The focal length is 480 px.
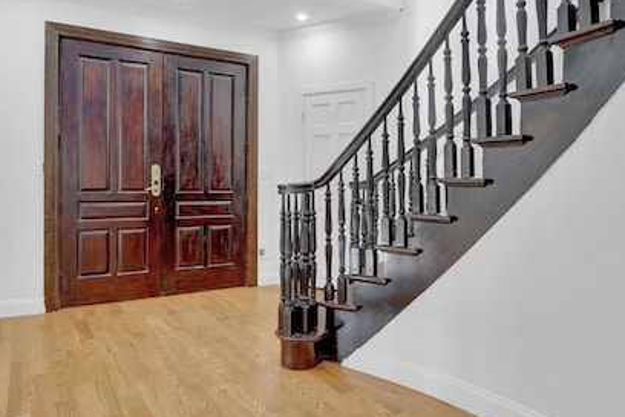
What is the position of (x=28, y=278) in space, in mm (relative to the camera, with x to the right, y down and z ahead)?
(-2113, 508, 3778)

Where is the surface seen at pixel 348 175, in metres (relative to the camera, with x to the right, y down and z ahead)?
(0.35, -0.32, 4.60)

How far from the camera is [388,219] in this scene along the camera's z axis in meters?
2.42

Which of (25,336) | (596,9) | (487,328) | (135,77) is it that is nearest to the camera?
(596,9)

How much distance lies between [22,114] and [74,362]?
1.95 m

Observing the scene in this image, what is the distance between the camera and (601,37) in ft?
5.04

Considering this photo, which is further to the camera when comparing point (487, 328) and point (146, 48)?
point (146, 48)

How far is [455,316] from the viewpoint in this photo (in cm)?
216

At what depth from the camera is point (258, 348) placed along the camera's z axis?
9.97ft

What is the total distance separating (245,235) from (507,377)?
3.08 meters

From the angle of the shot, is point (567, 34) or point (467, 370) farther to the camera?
point (467, 370)

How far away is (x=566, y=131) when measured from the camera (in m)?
1.66

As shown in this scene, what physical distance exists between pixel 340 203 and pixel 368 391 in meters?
0.98

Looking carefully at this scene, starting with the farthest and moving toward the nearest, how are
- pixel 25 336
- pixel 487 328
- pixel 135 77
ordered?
pixel 135 77 > pixel 25 336 > pixel 487 328

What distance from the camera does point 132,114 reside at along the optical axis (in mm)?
4045

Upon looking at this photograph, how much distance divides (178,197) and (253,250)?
0.88m

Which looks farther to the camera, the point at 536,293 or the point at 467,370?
the point at 467,370

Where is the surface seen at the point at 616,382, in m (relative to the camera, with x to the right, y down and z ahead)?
(1.00, 0.57, 1.58)

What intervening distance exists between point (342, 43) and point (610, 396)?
364cm

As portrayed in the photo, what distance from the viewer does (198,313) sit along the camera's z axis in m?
3.82

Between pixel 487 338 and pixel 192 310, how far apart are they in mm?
2512

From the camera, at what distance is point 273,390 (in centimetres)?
246

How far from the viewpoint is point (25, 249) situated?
148 inches
